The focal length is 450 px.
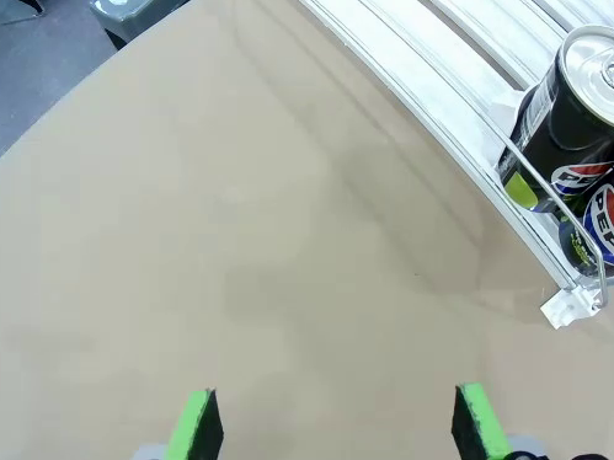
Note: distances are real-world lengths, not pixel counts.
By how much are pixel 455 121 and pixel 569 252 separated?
110mm

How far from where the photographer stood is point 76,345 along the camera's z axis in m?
0.289

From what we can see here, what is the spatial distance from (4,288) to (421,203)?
34.0cm

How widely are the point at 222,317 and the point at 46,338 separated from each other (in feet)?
0.503

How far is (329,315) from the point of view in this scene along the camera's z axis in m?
0.263

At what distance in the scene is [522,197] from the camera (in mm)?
233

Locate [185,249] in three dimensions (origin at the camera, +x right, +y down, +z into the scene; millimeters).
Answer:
(-82, 12, 290)

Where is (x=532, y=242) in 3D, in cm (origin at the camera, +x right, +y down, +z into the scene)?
(13.7, 0.7, 24.6)

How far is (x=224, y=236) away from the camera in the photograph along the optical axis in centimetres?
28.7

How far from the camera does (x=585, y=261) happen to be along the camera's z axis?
0.695ft

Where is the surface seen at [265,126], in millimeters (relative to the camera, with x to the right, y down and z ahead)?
(-29, -72, 301)

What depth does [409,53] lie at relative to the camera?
28.9 cm

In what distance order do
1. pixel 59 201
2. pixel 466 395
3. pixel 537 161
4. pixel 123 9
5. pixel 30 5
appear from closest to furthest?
pixel 466 395 → pixel 537 161 → pixel 59 201 → pixel 123 9 → pixel 30 5

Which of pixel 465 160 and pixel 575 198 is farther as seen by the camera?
pixel 465 160

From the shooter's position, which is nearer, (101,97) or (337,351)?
(337,351)

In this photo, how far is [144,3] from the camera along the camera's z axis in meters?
0.997

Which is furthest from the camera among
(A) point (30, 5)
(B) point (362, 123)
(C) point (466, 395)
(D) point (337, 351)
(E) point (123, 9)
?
(A) point (30, 5)

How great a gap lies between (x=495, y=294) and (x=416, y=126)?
0.393 feet

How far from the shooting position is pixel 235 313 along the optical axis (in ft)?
0.898

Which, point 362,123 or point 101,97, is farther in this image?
point 101,97

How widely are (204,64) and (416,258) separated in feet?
0.712

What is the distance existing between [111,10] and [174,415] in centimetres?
113.5

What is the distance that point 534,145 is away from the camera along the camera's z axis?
0.186 metres
